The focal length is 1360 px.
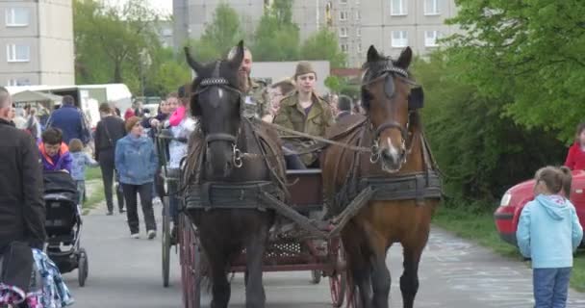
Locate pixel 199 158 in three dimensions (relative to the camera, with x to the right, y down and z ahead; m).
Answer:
(-0.71, 0.03, 10.33)

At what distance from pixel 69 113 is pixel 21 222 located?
1701 cm

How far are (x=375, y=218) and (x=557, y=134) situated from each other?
1227 cm

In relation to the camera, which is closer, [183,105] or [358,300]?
[358,300]

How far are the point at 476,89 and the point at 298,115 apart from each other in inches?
409

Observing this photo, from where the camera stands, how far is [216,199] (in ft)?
33.3

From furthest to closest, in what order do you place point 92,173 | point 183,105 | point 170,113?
point 92,173 > point 170,113 > point 183,105

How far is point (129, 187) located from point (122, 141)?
80 cm

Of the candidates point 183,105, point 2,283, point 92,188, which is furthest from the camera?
point 92,188

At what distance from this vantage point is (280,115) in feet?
40.4

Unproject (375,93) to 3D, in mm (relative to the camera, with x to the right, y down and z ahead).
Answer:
(610, -441, 9945)

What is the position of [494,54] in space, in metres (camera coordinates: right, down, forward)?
(3.06, -1.51, 20.59)

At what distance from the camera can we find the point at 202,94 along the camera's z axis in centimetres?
998

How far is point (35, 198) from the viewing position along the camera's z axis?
934 cm

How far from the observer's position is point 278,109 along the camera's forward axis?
1241 centimetres

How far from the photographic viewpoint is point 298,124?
12312 mm

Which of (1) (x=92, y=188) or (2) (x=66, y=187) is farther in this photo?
(1) (x=92, y=188)

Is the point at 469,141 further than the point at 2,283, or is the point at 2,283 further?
the point at 469,141

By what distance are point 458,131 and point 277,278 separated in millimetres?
7828

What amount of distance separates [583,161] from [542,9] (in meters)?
3.62

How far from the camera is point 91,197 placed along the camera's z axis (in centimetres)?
3042

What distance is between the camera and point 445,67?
22656 millimetres

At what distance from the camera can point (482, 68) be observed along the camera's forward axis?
2020cm
